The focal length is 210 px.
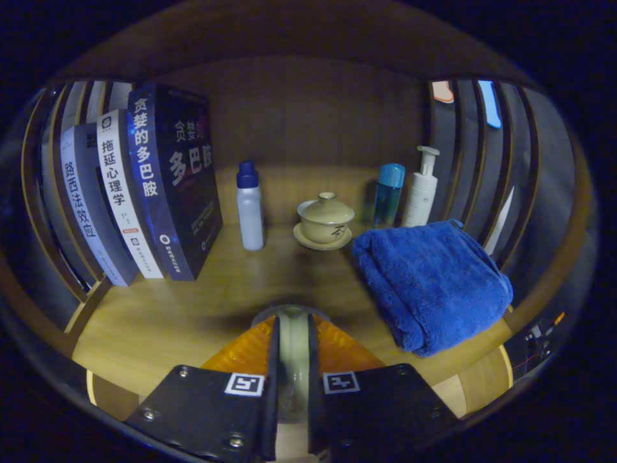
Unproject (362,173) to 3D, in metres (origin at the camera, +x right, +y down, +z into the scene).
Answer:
(0.097, -0.119, 0.359)

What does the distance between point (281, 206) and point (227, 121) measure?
0.195 meters

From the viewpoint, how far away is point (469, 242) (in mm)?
221

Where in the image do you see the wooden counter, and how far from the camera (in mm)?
(169,315), 173 mm

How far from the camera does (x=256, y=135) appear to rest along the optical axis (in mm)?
295

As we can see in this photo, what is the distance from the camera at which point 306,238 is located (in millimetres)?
300

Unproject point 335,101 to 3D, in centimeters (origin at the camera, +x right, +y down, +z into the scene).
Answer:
(4.8, -24.5, 28.2)

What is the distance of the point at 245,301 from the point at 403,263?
0.169 meters

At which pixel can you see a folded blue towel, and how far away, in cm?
(432, 283), 16.4 cm

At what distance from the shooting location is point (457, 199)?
282mm

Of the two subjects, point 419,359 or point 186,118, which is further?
point 186,118

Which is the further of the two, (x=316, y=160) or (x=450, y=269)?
(x=316, y=160)

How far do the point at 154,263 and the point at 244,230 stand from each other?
0.132m

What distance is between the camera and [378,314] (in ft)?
0.639

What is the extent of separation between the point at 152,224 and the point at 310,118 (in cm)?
28.5

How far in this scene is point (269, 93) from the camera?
259 mm

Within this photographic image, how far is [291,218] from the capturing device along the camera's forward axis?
15.04 inches

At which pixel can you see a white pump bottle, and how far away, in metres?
(421, 190), 0.308 metres

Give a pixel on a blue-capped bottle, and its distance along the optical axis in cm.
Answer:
(389,193), 29.8 cm

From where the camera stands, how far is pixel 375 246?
0.724ft

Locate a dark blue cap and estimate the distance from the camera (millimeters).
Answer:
(247, 179), 247 millimeters

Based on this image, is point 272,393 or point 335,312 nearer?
point 272,393
